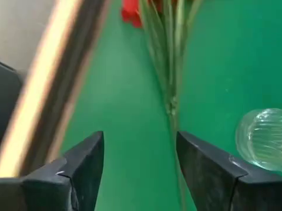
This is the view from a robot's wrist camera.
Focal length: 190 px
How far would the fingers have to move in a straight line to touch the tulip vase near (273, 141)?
176 millimetres.
